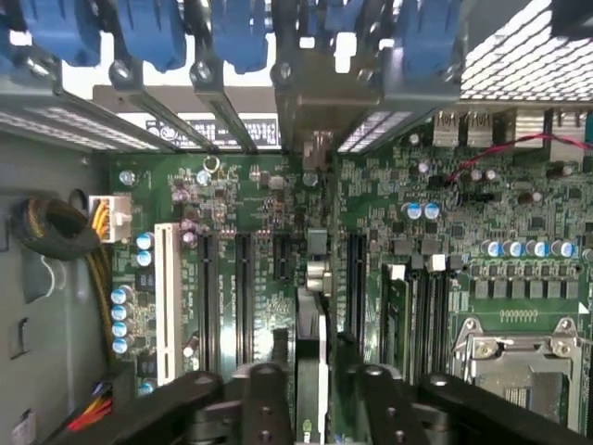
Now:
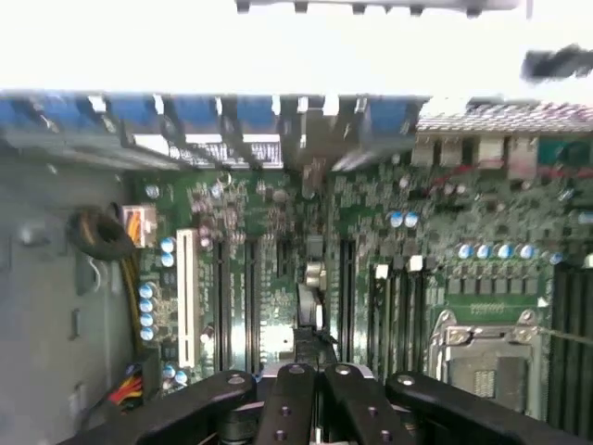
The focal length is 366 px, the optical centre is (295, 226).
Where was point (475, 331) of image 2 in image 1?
[506, 342]
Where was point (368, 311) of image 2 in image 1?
[380, 319]
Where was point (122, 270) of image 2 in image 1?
[90, 270]
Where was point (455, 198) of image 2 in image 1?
[484, 186]
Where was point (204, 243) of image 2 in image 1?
[187, 238]
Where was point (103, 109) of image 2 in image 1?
[26, 44]
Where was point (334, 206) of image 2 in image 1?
[341, 195]
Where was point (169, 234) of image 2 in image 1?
[146, 228]
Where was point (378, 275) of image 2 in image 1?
[394, 277]
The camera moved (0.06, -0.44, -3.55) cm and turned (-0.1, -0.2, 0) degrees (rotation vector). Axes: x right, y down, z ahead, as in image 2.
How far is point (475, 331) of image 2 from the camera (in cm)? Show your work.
Same point in image 1: (506, 342)
Lens distortion: small
With the camera's turn undone = (506, 342) rotated by (0.1, 0.2, 0) degrees = (508, 342)
Shift in x = 508 - 475 = 33 px
Pixels from centre = 508 - 295 = 213 px
Depth = (focal length * move right - pixels from centre * move ahead) / shift = (366 * 0.06 - 213 * (-3.55)) / 33 = (21.96 - (-756.15)) / 33 = 778.11 / 33 = 23.6 cm
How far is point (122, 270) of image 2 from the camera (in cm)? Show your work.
Same point in image 1: (90, 270)
Lens distortion: small
With the camera's turn undone = (90, 270) rotated by (0.1, 0.2, 0) degrees = (92, 269)
Shift in x = 92 - 122 = -30 px
Pixels from centre = 92 - 295 = -203 px
Depth = (focal length * move right - pixels from centre * move ahead) / shift = (366 * 0.06 - (-203) * (-3.55)) / (-30) = (21.96 - 720.65) / (-30) = -698.69 / (-30) = 23.3 cm
